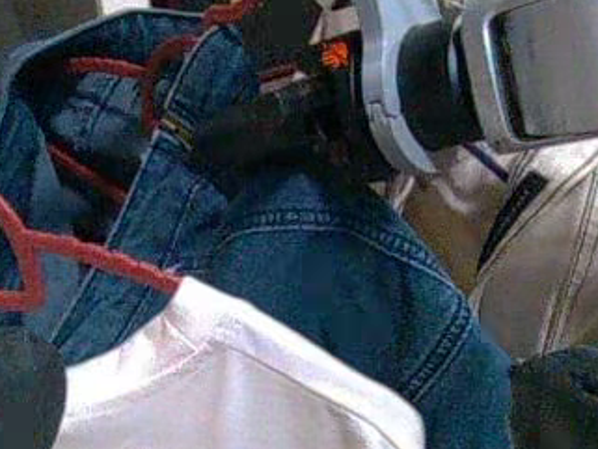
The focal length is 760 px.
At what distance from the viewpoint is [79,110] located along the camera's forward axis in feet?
1.337

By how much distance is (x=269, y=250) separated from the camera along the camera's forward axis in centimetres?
33.4

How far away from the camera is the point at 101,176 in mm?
412

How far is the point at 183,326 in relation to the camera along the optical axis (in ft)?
0.846

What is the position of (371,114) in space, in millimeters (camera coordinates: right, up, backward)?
(26, 40, -293)

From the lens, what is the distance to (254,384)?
0.872 feet

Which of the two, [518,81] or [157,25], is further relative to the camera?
[157,25]

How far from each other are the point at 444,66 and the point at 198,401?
5.78 inches

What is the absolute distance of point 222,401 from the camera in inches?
10.58

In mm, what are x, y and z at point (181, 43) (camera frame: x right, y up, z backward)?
(-54, 82, -355)

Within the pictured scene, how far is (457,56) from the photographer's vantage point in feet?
0.915

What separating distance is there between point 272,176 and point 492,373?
13.0 centimetres

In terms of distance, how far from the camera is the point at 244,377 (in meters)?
0.265

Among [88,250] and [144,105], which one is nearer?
[88,250]

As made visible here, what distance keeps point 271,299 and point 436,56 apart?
0.122 metres

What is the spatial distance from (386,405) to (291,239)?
3.60 inches

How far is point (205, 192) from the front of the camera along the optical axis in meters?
0.368

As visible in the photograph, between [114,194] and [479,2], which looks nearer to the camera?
[479,2]

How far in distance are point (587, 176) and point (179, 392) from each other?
269 millimetres

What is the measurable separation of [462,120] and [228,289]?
122 millimetres

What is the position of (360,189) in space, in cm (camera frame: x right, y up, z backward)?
(2.5, 1.4, -33.3)
